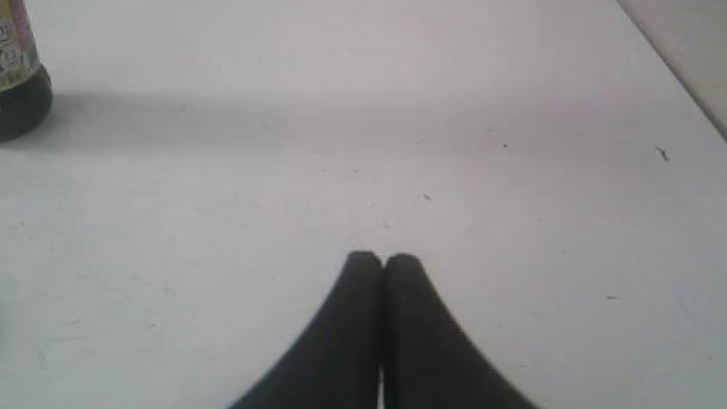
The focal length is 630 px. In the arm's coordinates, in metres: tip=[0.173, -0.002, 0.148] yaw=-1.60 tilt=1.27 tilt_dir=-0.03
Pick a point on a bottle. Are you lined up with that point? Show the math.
Bottle: pixel (3, 45)
Where the gripper would land if lowered straight down: below the image
Error right in the image ≈ -0.210 m
Error up in the image ≈ 0.239 m
Image right, in the arm's axes = (cos(yaw), sin(yaw)) = (cos(-1.60), sin(-1.60)) = (-0.029, -1.000)
Image up, in the arm's axes = (-sin(yaw), cos(yaw)) = (1.000, -0.029)
Move = error right × image right + error up × image up = -0.210 × (-0.029, -1.000) + 0.239 × (1.000, -0.029) = (0.245, 0.203) m
New position = tip + move = (0.173, -0.002) + (0.245, 0.203) = (0.418, 0.201) m
Length of the move = √(0.245² + 0.203²) = 0.318 m
Lined up (within 0.02 m)? 0.318 ≥ 0.02, so no
